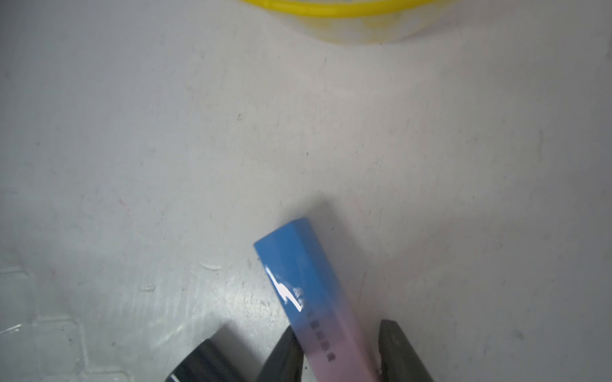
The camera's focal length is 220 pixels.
The camera is separated from the spot at pixel (x=392, y=287) by 8.8 cm.
The spot at pixel (x=71, y=192) appears at a camera distance of 12.9 cm.
The spot at pixel (x=299, y=152) appears at a camera distance of 10.0 cm.
